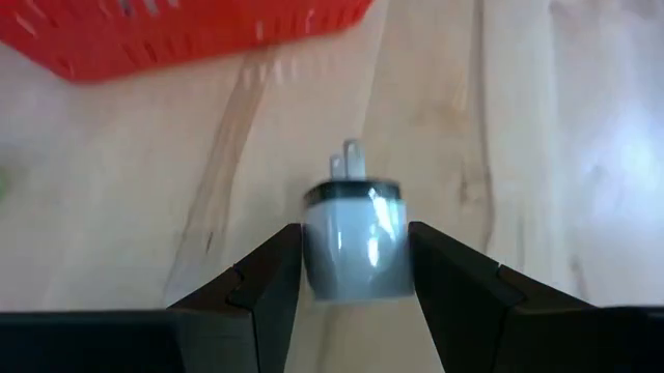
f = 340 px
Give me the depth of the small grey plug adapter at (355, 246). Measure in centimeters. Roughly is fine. 10 cm.
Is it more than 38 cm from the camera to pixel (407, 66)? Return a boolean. False
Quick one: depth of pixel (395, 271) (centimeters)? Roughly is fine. 10 cm.
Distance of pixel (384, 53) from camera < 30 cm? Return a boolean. True
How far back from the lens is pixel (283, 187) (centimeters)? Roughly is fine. 13 cm.
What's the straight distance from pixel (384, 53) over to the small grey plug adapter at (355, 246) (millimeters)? 109 mm.
